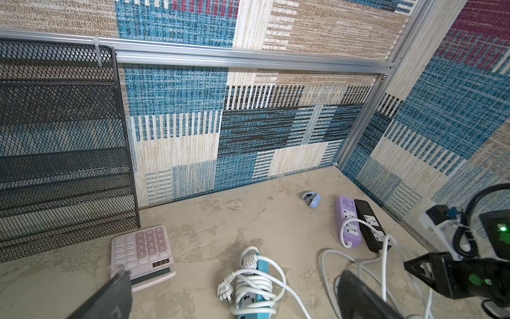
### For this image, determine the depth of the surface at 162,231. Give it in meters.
0.497 m.

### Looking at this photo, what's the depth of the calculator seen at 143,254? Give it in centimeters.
43.5 cm.

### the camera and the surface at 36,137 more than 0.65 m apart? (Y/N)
N.

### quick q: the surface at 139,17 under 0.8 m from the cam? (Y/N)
Y.

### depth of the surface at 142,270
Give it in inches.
16.0 in.

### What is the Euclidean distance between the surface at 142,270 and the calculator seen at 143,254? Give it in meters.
0.037 m.

